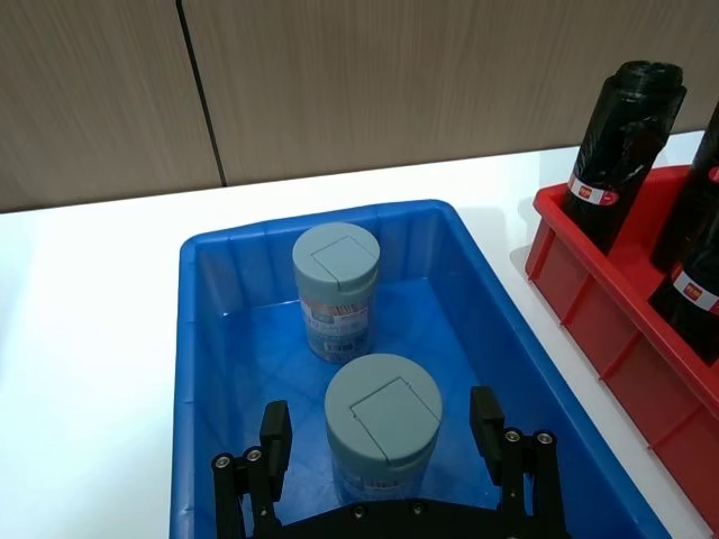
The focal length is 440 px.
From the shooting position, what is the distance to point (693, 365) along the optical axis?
21.0 cm

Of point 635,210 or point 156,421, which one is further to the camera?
point 635,210

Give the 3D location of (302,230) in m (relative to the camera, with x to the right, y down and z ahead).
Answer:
(-0.037, -0.021, 0.282)

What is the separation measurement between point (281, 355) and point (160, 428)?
0.082 metres

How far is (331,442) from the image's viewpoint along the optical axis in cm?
17.9

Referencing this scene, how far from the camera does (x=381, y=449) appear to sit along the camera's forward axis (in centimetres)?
16.5

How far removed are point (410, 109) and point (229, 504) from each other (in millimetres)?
375

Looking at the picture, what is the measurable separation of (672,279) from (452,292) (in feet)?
0.402

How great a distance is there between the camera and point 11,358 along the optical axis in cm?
29.4

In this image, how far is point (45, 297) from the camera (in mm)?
333

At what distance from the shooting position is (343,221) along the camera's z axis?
0.935 ft

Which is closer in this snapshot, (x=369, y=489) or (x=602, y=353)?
(x=369, y=489)

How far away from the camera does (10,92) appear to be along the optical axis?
339 millimetres

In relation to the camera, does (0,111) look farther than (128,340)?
Yes

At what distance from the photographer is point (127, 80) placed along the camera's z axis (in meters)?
0.353

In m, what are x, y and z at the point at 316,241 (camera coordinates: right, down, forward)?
(-0.025, -0.012, 0.247)

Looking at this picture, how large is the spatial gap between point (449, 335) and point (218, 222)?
22.9 cm

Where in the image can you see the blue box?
[208, 292]
